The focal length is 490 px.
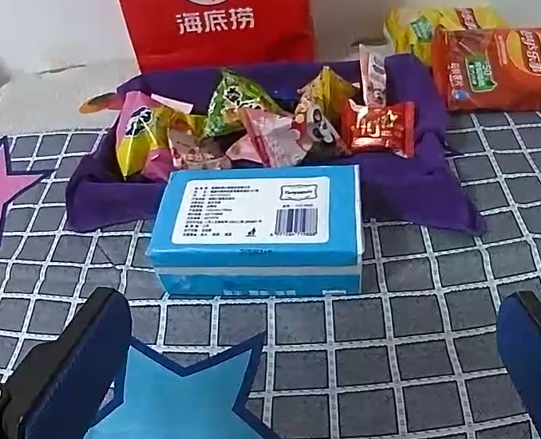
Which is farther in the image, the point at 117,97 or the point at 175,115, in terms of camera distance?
the point at 117,97

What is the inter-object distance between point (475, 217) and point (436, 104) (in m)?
0.13

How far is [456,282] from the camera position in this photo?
359mm

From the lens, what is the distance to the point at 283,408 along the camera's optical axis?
0.31 m

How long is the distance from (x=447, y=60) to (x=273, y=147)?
226 millimetres

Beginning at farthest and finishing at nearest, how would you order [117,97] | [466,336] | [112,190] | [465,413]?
[117,97] → [112,190] → [466,336] → [465,413]

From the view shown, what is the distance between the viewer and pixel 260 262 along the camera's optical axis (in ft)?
1.14

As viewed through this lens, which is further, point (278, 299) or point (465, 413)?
point (278, 299)

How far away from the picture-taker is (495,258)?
364 mm

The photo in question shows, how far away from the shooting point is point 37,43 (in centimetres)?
68.2

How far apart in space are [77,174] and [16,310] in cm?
13.9

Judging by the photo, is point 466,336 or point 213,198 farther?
point 213,198

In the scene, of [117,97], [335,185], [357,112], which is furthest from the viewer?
[117,97]

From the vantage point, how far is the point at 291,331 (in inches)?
13.94

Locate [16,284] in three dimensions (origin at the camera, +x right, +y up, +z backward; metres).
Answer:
(-0.236, -0.066, -0.411)

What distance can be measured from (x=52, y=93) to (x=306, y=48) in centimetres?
37.5

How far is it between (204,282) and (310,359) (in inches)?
3.88

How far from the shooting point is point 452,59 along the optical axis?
490 millimetres

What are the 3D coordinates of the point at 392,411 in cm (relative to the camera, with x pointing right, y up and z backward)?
(7.6, -12.7, -29.5)

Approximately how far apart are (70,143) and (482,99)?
47.4cm

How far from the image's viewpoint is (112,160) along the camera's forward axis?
1.553 feet

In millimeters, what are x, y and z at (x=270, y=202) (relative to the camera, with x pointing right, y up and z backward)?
(0, 12, -365)

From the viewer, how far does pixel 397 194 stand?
15.71 inches
